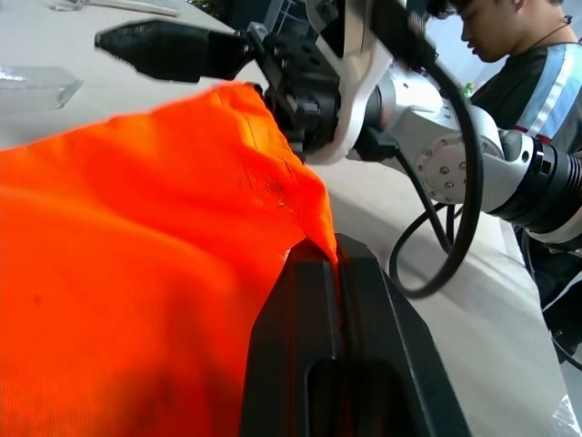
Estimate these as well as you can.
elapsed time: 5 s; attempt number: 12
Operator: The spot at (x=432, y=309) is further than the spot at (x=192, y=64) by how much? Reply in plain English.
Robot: About 2.0 inches.
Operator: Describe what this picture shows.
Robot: A black gripper in the foreground pinches a bright orange cloth over a pale table, with a white and black robot arm beside it and a person in the background.
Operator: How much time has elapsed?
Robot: 5 s
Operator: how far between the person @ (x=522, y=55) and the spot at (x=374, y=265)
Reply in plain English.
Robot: 40.1 inches
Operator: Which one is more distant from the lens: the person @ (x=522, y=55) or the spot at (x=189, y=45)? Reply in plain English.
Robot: The person @ (x=522, y=55), I'd say.
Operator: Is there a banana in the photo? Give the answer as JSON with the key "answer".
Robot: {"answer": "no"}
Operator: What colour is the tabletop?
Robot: Off-white
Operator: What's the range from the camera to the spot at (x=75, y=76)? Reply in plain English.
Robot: Depth: 10.6 inches.
